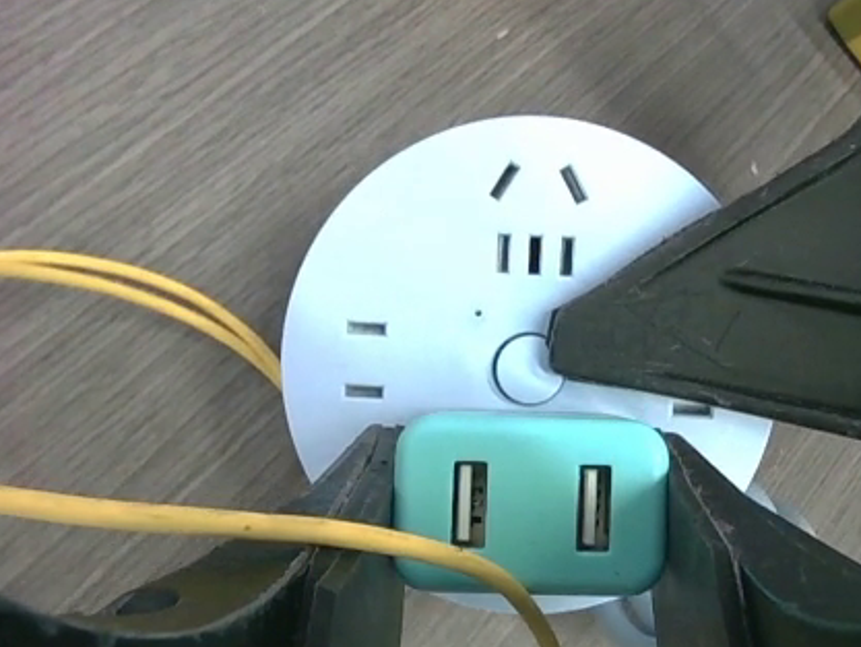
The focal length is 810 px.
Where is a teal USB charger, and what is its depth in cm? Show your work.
Position in the image: (529, 499)
Edges: (526, 587), (534, 415)
Size in pixels = sqrt((534 - 526)**2 + (587 - 415)**2) = 172 px
True size ~ 2.4 cm
Depth = focal length * true size / size in pixels = 810 * 2.4 / 172 = 11.3 cm
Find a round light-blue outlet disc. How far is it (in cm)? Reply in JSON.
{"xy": [426, 247], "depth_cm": 16.2}
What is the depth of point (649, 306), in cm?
15.4
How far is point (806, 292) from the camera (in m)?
0.15
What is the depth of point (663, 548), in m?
0.12
